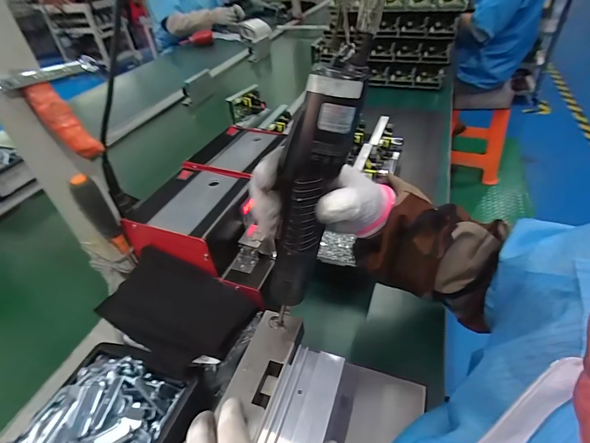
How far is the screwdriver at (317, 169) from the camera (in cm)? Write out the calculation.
Opposite edges: (358, 32), (273, 305)
Physical size across the view ≈ 21.4 cm
Apparent size = √((358 − 273)² + (305 − 32)²) = 286 px
Focal length ≈ 340 px
Distance from the camera = focal length × physical size / apparent size = 340 × 21.4 / 286 = 25.4 cm
